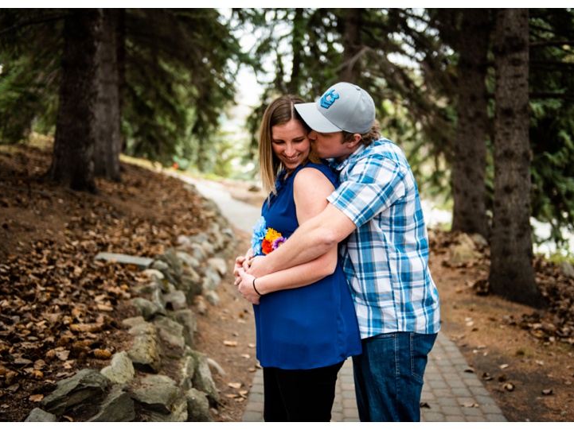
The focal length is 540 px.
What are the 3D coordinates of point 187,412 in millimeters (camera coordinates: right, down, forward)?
(-737, 1470, 4025)

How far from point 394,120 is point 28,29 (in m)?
8.46

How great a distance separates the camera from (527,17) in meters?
7.37

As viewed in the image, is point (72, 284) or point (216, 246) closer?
point (72, 284)

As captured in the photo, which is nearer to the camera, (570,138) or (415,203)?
(415,203)

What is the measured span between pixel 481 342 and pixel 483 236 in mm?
5505

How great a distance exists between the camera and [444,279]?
902 cm

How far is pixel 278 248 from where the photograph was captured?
8.04 ft

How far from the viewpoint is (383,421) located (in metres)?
2.50

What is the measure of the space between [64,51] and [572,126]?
1123cm

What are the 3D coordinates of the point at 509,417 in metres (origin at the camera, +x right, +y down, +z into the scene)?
(1.87, 1.70, 4.50)

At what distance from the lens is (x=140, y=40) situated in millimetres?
14022

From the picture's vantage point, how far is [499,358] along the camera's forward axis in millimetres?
5780

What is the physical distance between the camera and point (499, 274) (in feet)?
25.2

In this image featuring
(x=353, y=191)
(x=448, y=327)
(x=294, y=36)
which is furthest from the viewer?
(x=294, y=36)

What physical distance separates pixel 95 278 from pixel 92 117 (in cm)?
446

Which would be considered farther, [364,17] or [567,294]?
[364,17]

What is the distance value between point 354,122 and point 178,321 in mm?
4146

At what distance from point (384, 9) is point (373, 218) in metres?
10.8

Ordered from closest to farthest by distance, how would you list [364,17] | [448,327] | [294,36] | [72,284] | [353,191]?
[353,191] → [72,284] → [448,327] → [294,36] → [364,17]

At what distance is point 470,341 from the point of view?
251 inches

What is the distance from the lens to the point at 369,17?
12.8 metres

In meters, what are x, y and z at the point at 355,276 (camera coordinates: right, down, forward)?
(0.31, 0.29, 2.48)
